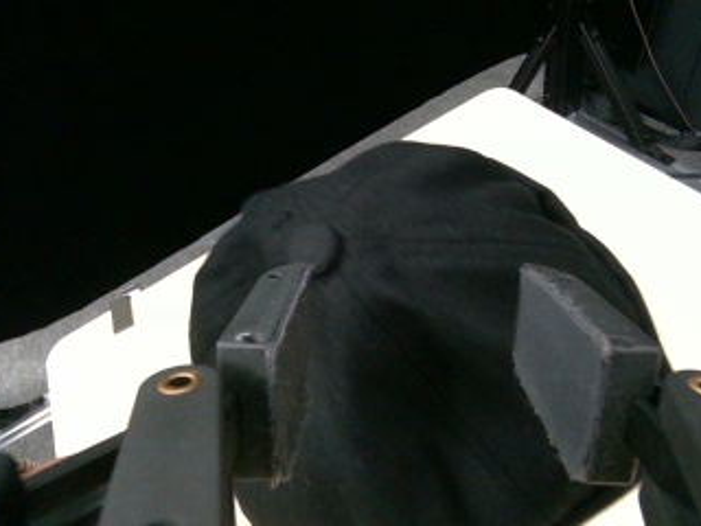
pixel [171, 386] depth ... 6.9 centimeters
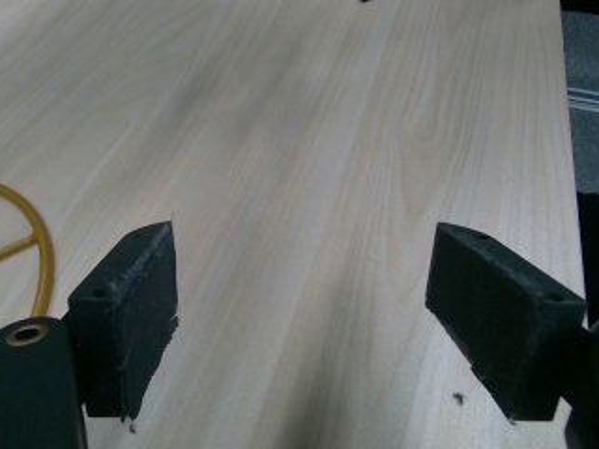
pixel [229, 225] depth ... 18.5 centimeters
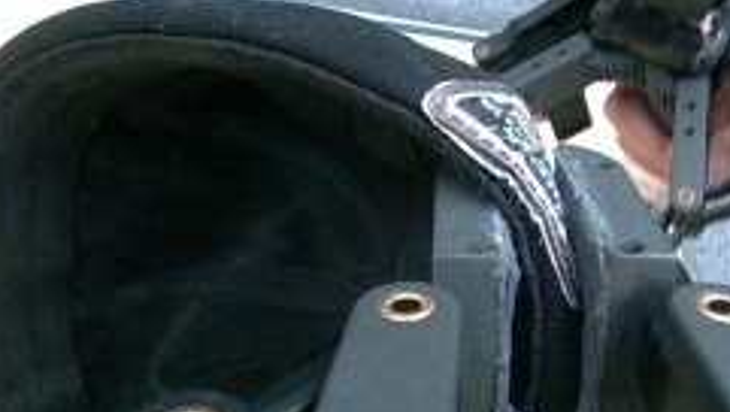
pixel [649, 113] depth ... 24.4 centimeters
